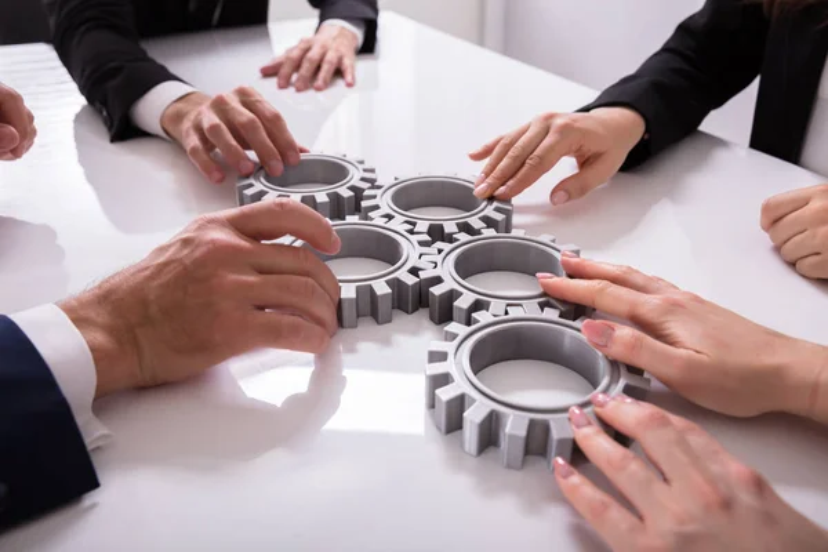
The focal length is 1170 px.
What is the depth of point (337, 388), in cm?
61.0
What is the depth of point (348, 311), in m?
0.658
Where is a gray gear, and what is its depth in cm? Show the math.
Pixel: (505, 411)
Edge pixels: (428, 387), (646, 378)
Span in pixels = √((646 - 428)² + (387 - 378)²) = 218 px
Actual span ≈ 11.0 cm
Depth = focal length · actual span / span in pixels = 1170 · 11.0 / 218 = 59.0 cm
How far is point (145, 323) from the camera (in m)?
0.613
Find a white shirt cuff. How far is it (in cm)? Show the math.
Pixel: (66, 365)
Edge pixels: (37, 307), (104, 443)
Span in pixels = √((104 - 37)² + (443 - 307)²) = 152 px
Actual span ≈ 7.6 cm
Depth = focal length · actual span / span in pixels = 1170 · 7.6 / 152 = 58.5 cm
